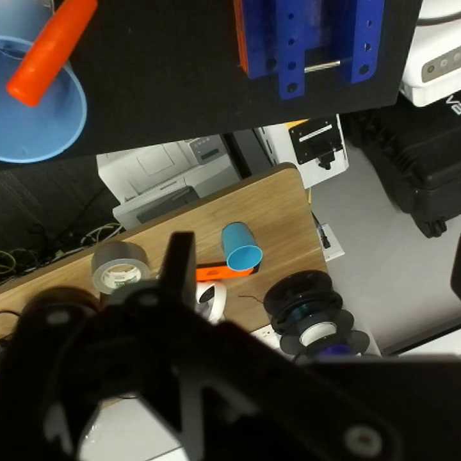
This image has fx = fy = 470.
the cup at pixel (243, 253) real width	7 centimeters
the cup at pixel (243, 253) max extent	11 centimeters
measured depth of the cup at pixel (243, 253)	103 centimeters
